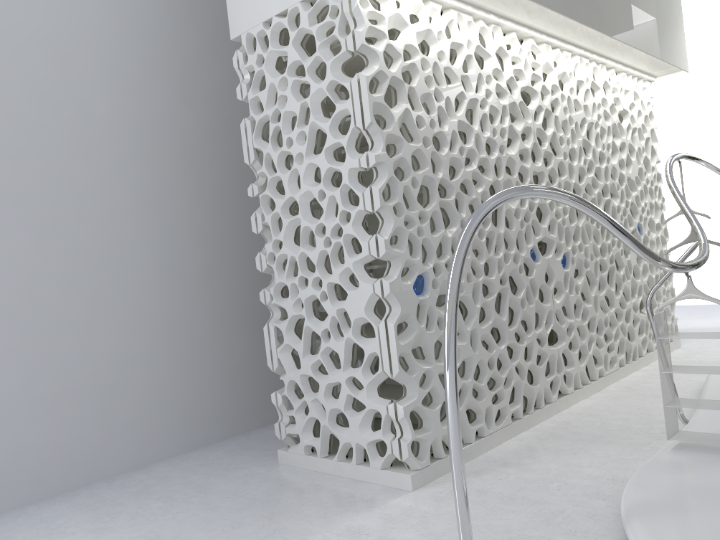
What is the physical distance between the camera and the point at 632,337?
21.3ft

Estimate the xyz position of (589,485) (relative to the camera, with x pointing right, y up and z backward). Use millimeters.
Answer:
(1293, -1214, -3583)

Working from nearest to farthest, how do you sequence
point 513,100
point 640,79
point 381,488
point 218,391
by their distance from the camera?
point 381,488, point 513,100, point 218,391, point 640,79

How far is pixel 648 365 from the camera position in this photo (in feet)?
21.7

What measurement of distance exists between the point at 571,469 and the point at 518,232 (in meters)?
1.86

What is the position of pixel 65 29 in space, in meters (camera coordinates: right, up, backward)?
(-2.22, 1.82, -4.78)

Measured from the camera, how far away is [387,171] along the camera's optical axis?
3854 millimetres

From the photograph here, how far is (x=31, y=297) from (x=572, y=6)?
15.2 feet

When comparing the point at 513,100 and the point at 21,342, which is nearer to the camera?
the point at 21,342

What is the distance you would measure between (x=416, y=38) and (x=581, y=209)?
74.6 inches

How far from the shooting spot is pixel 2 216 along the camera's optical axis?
4369 millimetres

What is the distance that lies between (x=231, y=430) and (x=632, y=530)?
3.67 m

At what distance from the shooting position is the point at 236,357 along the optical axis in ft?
18.6

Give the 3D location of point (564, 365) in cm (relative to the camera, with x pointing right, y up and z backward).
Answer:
(179, -83, -557)

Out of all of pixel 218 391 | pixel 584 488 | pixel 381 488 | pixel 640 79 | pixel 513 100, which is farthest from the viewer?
pixel 640 79

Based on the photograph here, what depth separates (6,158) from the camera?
14.5ft

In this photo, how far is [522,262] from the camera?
16.2 feet

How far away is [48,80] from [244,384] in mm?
2917

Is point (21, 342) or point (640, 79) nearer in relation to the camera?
point (21, 342)

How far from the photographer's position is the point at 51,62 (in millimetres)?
4687

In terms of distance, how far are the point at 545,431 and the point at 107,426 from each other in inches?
129

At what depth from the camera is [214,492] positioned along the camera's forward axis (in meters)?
4.19

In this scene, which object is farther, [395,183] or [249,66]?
[249,66]
